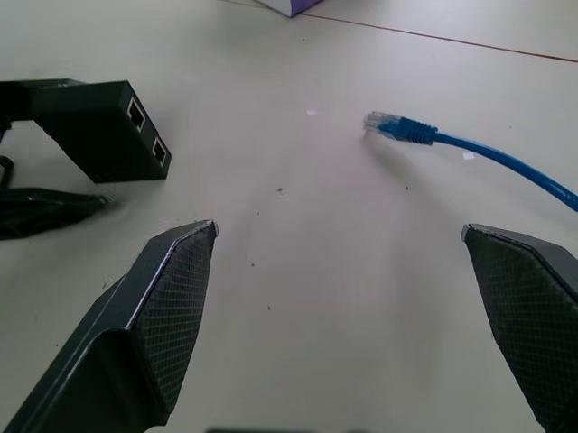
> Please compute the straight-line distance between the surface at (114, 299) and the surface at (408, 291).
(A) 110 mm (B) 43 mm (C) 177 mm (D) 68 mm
A
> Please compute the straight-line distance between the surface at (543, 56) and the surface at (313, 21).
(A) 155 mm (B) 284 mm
A
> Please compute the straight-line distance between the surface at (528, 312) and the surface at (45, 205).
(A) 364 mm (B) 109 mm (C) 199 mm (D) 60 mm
C
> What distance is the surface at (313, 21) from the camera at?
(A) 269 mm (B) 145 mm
A
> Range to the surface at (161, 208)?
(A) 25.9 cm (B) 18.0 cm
B
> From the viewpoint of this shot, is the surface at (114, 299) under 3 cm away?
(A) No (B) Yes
A
